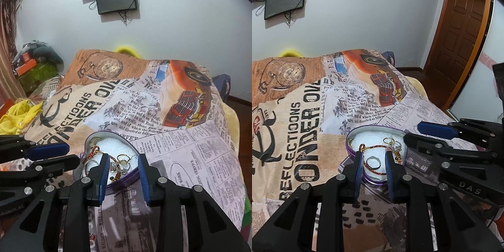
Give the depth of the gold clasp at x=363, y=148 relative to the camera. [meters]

0.181 meters

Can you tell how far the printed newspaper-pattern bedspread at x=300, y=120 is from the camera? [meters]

0.204 meters

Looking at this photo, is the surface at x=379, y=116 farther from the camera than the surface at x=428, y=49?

no

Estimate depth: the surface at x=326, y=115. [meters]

0.214 meters

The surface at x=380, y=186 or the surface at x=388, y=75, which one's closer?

the surface at x=380, y=186

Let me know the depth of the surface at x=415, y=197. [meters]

0.059 meters

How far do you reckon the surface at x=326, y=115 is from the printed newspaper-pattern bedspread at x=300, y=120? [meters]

0.058 meters

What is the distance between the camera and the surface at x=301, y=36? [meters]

0.725 meters

